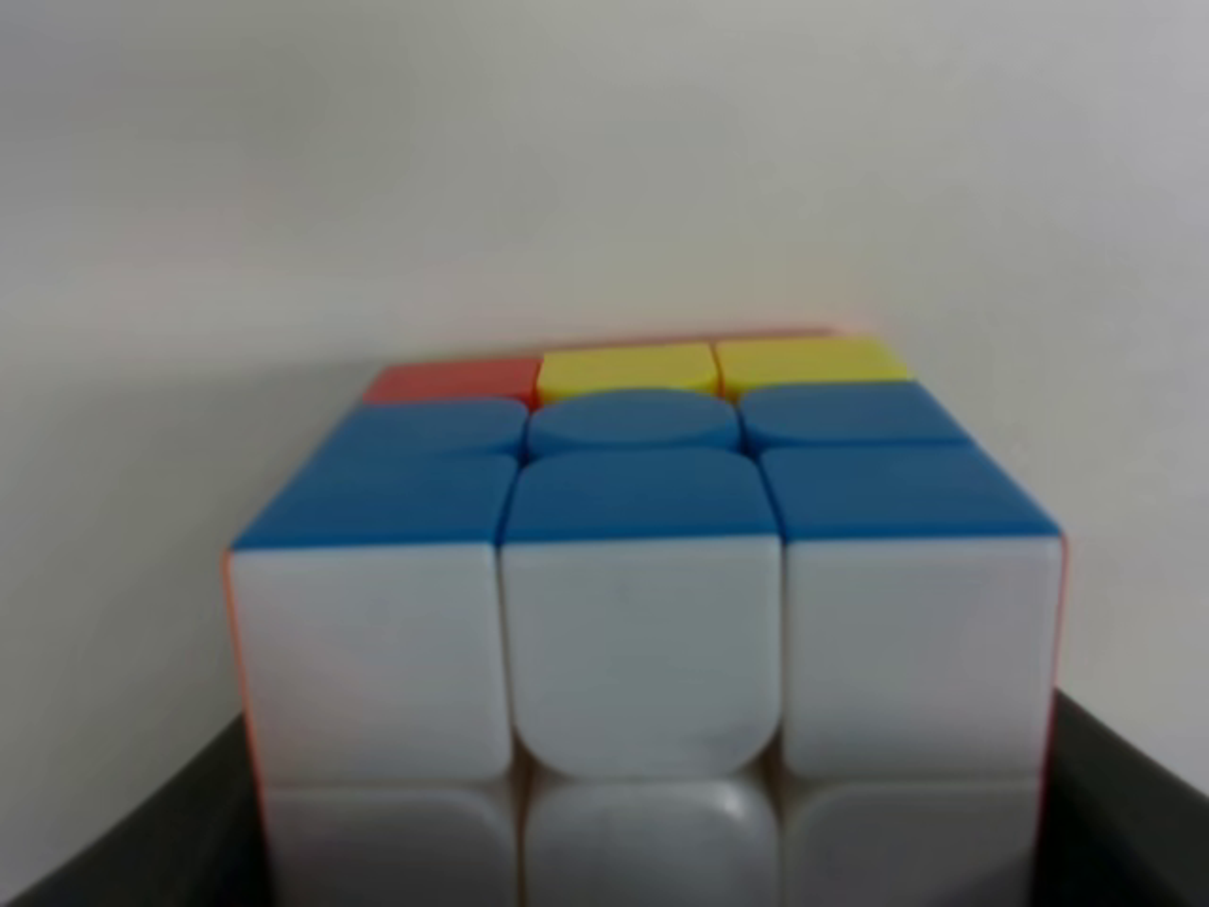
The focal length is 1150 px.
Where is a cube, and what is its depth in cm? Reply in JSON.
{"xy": [639, 556], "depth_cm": 7.9}
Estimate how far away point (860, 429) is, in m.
0.097
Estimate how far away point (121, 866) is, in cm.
7.7
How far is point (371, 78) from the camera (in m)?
0.119
